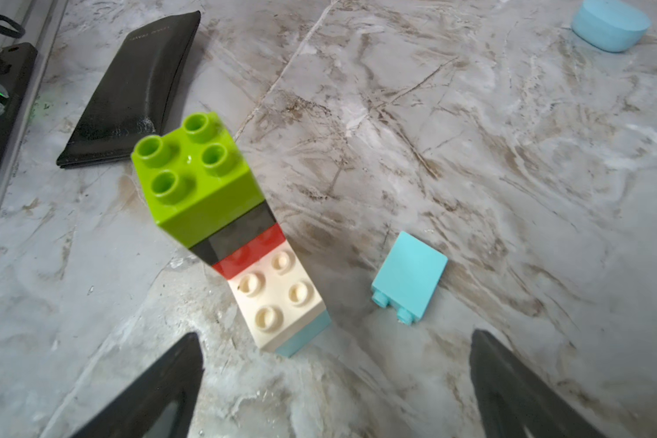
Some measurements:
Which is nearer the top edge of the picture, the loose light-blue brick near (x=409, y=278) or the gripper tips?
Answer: the loose light-blue brick near (x=409, y=278)
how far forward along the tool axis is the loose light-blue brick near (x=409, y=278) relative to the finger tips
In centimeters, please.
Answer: 6.8
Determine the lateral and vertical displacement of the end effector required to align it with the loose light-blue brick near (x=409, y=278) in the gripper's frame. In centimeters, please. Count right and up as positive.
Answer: [4.1, -3.7]
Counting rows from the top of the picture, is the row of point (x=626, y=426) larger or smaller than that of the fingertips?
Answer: larger
